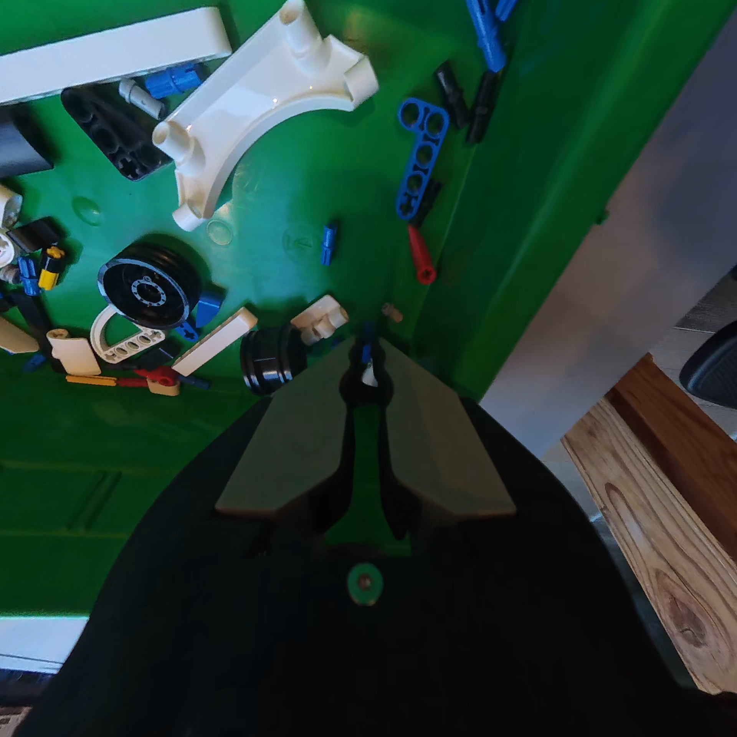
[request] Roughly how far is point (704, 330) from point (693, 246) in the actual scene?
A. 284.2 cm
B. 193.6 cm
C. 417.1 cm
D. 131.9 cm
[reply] D
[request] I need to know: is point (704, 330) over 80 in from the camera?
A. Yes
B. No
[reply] B
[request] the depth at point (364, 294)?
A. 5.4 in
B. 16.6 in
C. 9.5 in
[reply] A
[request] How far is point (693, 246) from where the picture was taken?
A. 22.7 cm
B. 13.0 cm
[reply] B
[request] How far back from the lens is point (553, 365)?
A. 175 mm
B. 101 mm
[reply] A
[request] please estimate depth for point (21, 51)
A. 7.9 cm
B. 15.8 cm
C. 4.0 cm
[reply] A
